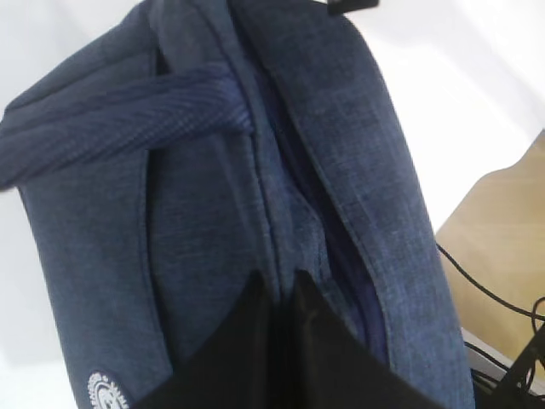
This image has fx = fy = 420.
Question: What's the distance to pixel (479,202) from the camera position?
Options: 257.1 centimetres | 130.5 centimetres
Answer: 130.5 centimetres

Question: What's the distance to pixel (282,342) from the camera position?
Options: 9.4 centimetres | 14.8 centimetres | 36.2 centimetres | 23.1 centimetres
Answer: 9.4 centimetres

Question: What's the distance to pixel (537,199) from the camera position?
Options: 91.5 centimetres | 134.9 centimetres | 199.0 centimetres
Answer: 134.9 centimetres

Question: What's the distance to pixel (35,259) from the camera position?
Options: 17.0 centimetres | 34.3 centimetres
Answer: 34.3 centimetres

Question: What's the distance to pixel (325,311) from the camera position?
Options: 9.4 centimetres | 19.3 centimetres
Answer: 9.4 centimetres

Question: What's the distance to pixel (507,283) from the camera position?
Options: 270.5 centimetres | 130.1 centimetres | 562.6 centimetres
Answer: 130.1 centimetres

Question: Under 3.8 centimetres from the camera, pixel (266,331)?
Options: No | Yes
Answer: No

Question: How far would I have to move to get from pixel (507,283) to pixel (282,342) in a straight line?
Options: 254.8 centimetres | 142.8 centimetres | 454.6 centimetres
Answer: 142.8 centimetres

